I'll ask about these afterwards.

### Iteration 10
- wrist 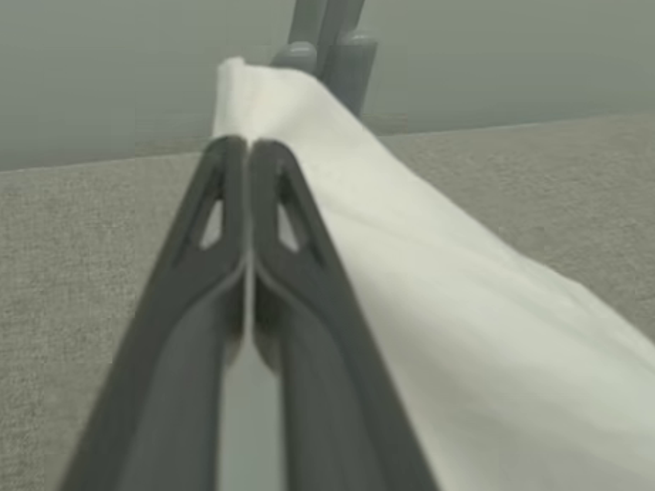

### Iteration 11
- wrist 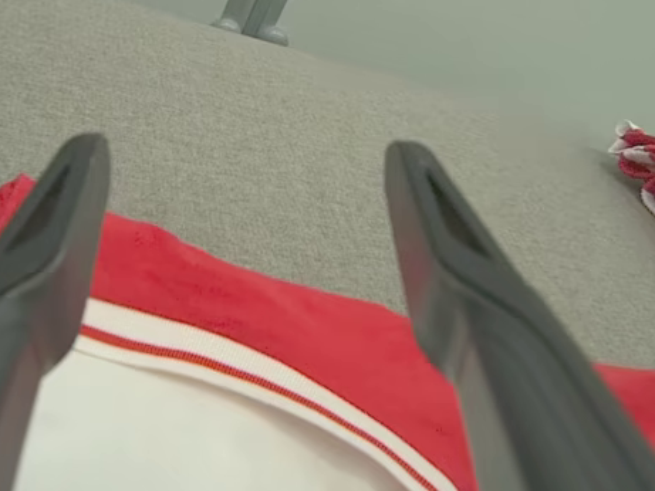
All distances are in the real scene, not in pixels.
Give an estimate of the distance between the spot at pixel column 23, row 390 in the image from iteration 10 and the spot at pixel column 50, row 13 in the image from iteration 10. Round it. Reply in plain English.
Around 32 cm.
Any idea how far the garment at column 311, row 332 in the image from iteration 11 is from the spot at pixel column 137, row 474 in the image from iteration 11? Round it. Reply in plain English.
Best guess: 8 cm.

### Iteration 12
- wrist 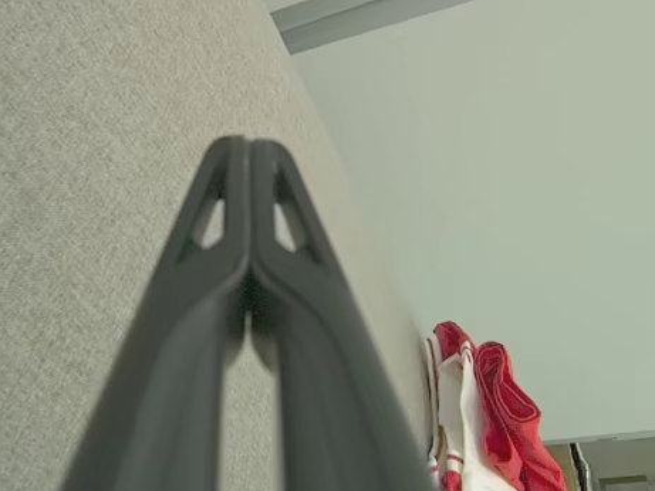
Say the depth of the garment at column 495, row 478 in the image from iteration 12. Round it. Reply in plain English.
Close to 52 cm.
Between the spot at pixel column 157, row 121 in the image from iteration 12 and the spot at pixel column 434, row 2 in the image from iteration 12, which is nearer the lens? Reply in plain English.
The spot at pixel column 157, row 121 in the image from iteration 12 is closest.
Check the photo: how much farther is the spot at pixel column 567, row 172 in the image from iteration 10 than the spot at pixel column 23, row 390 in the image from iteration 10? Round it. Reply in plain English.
Roughly 11 cm.
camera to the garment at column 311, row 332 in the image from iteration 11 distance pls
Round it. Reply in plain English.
It's about 24 cm away.
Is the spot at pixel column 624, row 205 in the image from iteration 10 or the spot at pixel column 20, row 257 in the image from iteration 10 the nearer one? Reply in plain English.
The closer one is the spot at pixel column 20, row 257 in the image from iteration 10.
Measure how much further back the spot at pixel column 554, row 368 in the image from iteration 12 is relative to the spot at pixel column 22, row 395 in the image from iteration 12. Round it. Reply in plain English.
96 cm behind.
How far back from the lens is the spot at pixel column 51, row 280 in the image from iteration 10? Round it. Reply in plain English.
The spot at pixel column 51, row 280 in the image from iteration 10 sits about 20 cm away.
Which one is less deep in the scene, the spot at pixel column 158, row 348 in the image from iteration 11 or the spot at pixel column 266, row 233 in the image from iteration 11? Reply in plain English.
The nearer one is the spot at pixel column 158, row 348 in the image from iteration 11.
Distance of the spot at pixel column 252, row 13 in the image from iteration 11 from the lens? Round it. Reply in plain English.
69 cm, roughly.
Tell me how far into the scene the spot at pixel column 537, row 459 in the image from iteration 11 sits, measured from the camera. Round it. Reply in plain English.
7 cm or so.
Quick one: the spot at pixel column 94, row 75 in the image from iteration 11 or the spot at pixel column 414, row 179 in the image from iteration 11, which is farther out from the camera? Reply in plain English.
That's the spot at pixel column 94, row 75 in the image from iteration 11.
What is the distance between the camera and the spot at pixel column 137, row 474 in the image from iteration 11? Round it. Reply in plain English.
19 cm.
